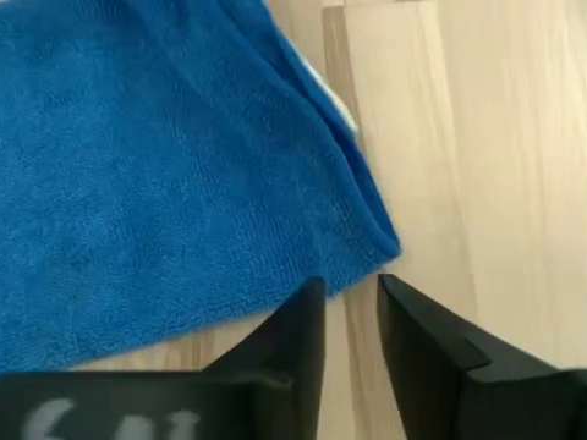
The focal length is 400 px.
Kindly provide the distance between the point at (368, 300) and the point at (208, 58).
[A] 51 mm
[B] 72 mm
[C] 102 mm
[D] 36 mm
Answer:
C
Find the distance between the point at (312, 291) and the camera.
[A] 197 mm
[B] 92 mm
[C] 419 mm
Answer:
B
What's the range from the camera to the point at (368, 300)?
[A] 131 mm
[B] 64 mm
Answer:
A
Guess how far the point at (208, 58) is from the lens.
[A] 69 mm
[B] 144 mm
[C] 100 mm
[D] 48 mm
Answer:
B
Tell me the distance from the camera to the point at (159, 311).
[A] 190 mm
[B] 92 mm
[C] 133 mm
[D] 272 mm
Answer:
C
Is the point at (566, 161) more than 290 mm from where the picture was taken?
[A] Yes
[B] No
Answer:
B
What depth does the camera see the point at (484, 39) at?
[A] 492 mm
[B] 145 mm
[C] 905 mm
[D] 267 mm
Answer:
B
